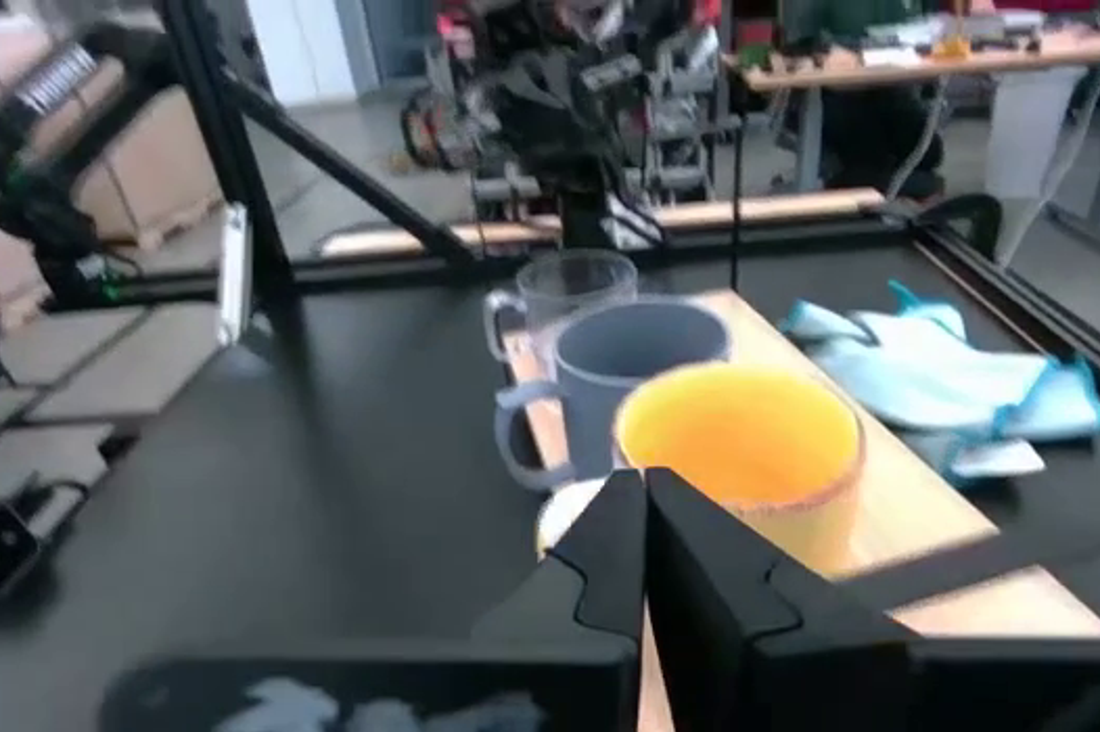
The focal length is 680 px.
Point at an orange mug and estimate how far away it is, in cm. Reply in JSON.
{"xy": [753, 431], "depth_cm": 25.4}
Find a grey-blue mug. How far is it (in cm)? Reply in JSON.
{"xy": [628, 341], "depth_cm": 35.7}
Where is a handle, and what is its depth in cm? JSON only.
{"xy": [513, 400], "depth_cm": 31.2}
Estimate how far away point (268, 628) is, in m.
0.362
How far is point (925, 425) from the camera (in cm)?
41.7
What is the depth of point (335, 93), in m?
4.557
